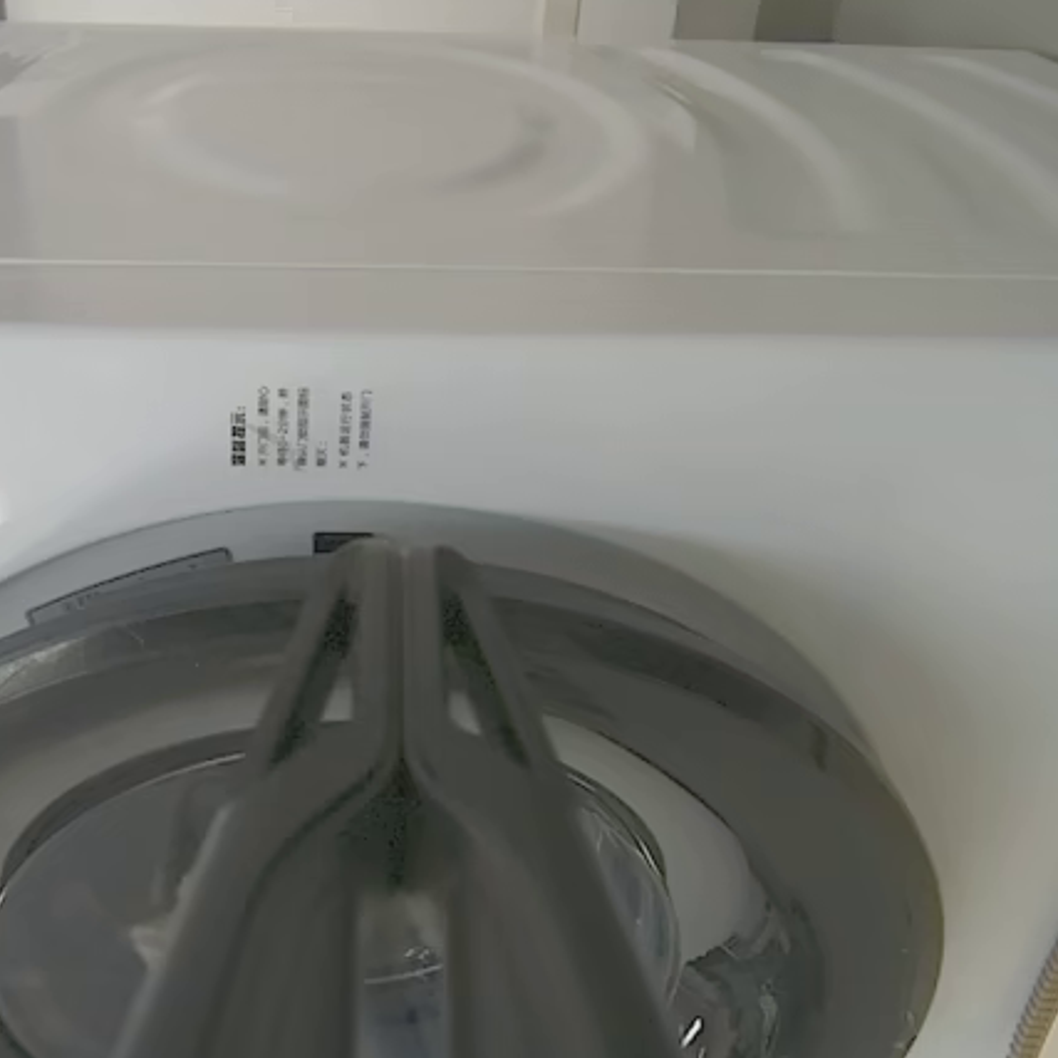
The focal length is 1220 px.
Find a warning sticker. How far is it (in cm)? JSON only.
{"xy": [303, 427], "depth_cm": 38.6}
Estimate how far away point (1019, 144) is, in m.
0.514
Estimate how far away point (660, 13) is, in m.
1.185
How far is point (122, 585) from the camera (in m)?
0.394
